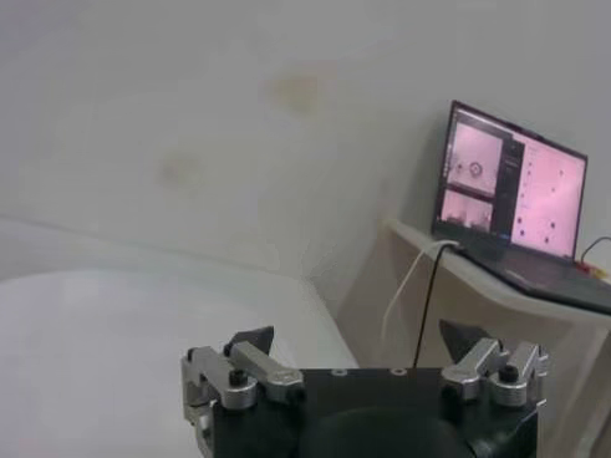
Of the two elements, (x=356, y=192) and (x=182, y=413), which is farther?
(x=356, y=192)

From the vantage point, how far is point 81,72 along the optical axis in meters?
0.631

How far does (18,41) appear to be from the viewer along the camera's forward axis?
612 millimetres

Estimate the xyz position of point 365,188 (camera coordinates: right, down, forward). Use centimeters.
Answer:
(11.5, -7.7, 78.0)

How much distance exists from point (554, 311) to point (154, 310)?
1.592 feet

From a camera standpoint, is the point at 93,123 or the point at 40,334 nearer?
the point at 40,334

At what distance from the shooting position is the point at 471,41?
74.6cm

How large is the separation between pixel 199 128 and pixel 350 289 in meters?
0.414

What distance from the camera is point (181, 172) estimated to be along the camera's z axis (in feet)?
2.287

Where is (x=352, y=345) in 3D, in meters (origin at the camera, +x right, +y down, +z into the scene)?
(0.101, 0.245, 0.854)

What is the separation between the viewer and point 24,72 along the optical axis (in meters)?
0.618

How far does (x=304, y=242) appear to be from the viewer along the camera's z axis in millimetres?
780

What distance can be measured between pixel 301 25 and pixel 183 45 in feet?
0.623

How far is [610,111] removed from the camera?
2.782 feet

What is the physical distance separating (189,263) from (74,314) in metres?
0.259

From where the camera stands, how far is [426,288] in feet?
2.126

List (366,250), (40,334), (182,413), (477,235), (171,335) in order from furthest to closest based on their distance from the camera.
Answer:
(366,250), (477,235), (171,335), (40,334), (182,413)
